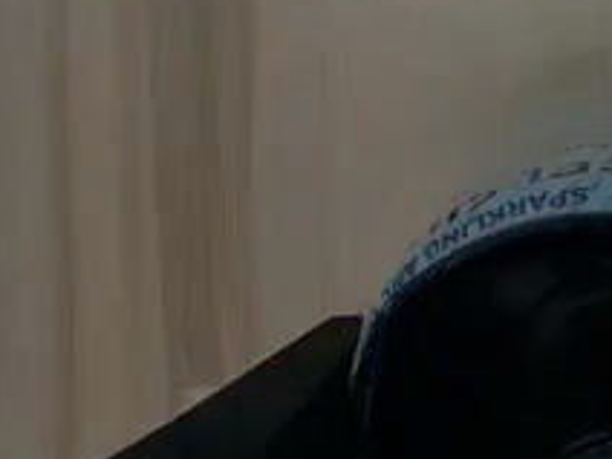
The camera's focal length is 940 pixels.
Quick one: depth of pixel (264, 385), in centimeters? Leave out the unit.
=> 8.8
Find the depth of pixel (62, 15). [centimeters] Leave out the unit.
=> 24.9
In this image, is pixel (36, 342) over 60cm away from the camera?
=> No.
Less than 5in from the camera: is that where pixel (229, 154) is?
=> No.
